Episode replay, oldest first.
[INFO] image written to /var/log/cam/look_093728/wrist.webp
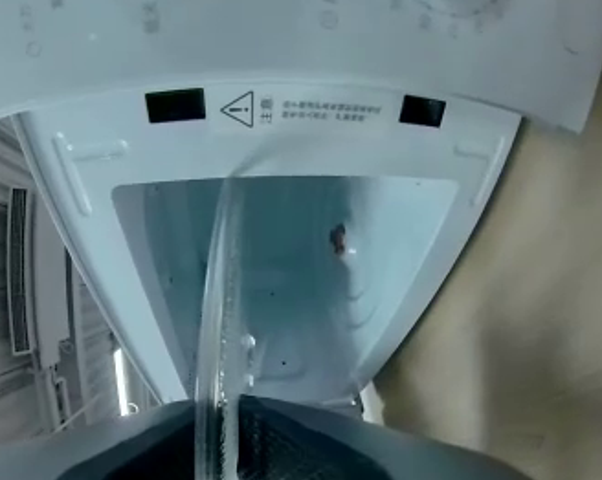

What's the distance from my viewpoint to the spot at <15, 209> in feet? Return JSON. {"estimate_ft": 4.9}
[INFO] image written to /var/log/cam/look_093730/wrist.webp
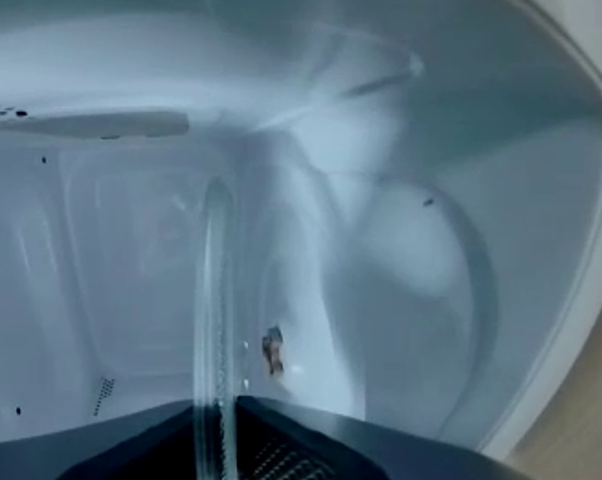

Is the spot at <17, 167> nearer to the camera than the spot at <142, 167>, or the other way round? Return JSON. {"estimate": "spot at <17, 167>"}
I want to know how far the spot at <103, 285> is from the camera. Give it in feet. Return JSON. {"estimate_ft": 0.8}
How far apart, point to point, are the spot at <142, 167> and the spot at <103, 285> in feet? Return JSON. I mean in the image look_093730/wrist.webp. {"estimate_ft": 0.4}
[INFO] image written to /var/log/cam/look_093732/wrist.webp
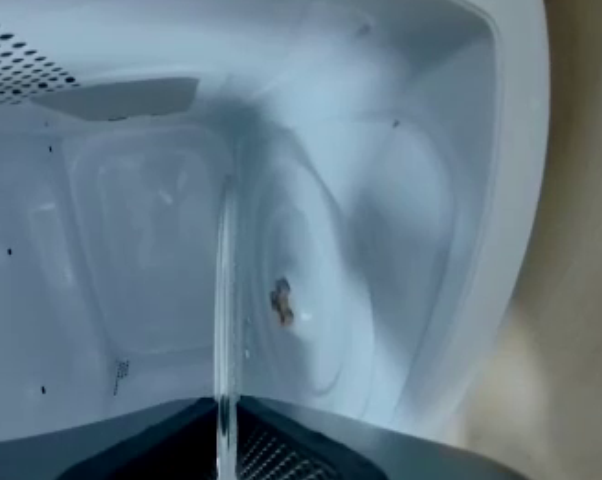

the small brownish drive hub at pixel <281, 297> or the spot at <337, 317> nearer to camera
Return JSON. {"estimate": "spot at <337, 317>"}
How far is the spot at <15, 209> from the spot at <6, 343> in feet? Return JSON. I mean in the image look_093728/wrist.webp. {"estimate_ft": 3.9}
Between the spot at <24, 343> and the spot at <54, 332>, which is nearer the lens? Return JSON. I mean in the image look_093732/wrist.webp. {"estimate": "spot at <24, 343>"}
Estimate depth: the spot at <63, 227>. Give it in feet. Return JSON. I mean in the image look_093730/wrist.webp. {"estimate_ft": 0.6}
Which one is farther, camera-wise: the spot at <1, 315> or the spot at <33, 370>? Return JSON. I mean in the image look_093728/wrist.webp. {"estimate": "spot at <33, 370>"}
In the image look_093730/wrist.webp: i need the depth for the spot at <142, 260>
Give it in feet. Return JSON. {"estimate_ft": 0.8}
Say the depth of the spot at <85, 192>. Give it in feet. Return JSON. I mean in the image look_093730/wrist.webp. {"estimate_ft": 0.7}
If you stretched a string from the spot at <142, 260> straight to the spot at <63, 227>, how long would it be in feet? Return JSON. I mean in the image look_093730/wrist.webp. {"estimate_ft": 0.3}
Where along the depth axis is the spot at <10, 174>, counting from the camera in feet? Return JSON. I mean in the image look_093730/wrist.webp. {"estimate_ft": 0.4}
